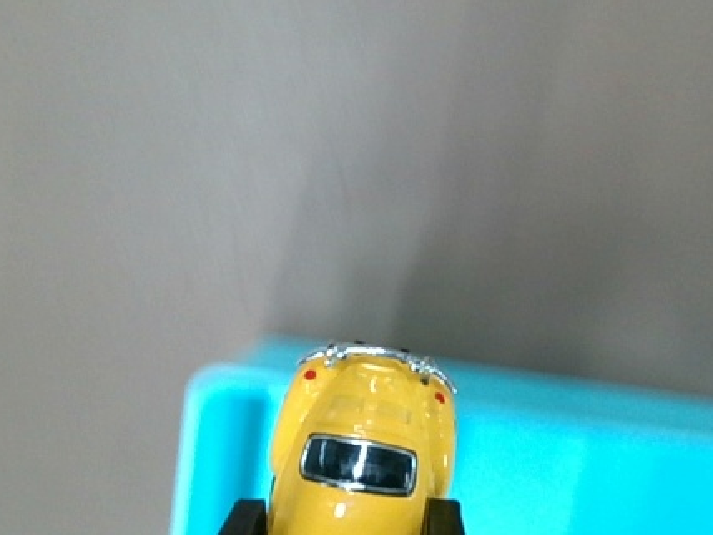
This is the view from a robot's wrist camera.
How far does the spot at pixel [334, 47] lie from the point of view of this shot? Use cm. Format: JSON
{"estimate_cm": 33.5}
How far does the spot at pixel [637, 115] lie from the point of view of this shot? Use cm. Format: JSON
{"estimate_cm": 34.1}
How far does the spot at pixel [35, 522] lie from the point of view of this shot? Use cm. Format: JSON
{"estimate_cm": 36.5}
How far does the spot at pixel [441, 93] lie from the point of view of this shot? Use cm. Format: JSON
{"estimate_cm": 33.9}
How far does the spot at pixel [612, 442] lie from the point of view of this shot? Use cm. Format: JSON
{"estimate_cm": 36.1}
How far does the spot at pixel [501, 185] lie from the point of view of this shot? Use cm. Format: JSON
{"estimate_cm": 34.5}
